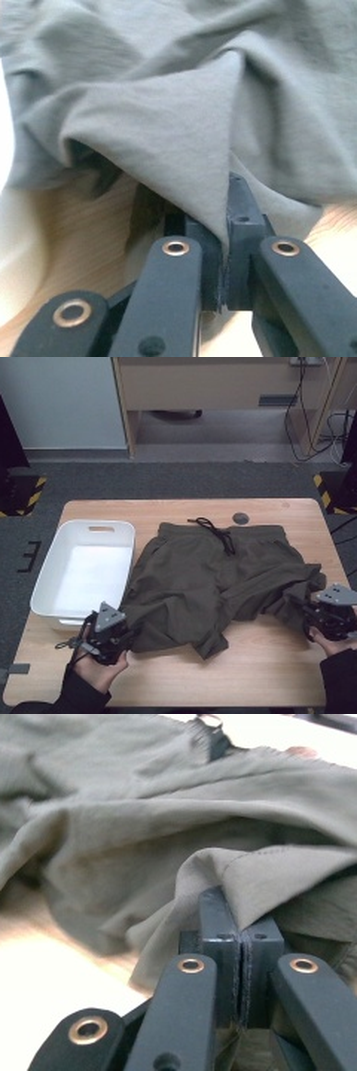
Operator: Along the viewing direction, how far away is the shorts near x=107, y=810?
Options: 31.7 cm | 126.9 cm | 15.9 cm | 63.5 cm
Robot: 15.9 cm
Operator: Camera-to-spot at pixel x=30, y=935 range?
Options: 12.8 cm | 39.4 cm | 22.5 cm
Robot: 22.5 cm
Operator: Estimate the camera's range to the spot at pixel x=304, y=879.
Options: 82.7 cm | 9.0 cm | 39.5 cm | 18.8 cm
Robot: 9.0 cm
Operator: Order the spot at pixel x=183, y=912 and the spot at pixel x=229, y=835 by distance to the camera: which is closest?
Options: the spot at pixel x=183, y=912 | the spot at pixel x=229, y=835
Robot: the spot at pixel x=183, y=912
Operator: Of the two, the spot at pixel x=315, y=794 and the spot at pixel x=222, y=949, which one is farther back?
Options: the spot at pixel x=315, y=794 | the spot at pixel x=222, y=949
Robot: the spot at pixel x=315, y=794
